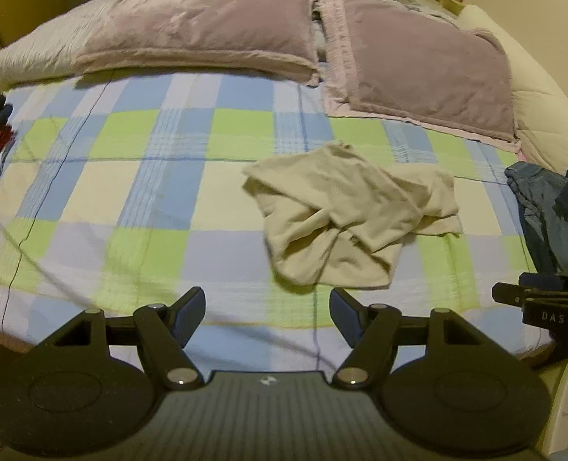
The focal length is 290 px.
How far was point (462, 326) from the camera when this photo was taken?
83 mm

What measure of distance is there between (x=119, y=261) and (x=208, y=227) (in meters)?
0.170

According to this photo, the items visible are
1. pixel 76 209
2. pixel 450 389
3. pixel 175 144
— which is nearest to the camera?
pixel 450 389

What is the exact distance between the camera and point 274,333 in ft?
1.380

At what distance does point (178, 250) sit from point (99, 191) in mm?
230

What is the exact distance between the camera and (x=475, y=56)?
0.713 m

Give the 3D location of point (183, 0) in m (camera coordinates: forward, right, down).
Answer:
(0.615, -0.278, -0.669)

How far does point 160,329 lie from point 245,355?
352 millimetres

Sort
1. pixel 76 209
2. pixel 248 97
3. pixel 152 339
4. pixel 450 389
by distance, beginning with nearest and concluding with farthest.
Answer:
pixel 450 389 → pixel 152 339 → pixel 76 209 → pixel 248 97

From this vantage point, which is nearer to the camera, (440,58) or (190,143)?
(190,143)

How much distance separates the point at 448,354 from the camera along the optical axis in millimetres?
66

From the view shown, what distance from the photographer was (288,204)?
0.493 metres

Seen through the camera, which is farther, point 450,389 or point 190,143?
point 190,143

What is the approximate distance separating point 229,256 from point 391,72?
25.44 inches

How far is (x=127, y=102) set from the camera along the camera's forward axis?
633mm

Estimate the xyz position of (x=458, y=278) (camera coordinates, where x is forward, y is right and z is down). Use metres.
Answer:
(0.500, 0.347, 0.094)

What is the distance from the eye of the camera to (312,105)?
0.693 meters

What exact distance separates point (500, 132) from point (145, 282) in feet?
3.629

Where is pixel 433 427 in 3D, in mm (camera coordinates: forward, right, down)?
(43, 31, 39)

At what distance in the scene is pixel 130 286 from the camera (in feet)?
1.397

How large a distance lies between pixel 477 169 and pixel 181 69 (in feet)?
2.889

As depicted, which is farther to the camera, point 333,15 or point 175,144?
point 333,15

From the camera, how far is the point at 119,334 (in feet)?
0.276
